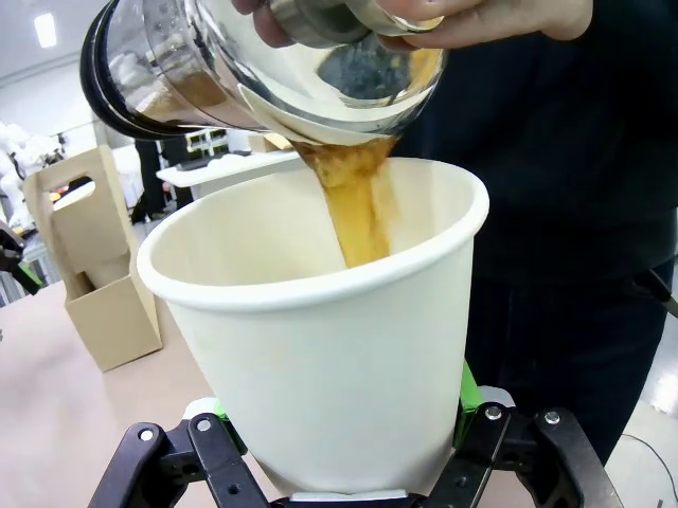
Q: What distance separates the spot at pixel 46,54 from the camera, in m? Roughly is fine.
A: 3.76 m
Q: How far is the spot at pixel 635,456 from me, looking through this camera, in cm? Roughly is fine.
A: 86 cm
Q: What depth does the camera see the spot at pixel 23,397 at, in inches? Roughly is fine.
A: 13 in
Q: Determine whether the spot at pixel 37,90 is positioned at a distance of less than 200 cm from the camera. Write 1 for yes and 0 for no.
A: 0
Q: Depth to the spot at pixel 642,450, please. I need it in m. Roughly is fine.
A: 0.87 m
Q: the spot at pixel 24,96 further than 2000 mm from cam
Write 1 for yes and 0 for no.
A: 1
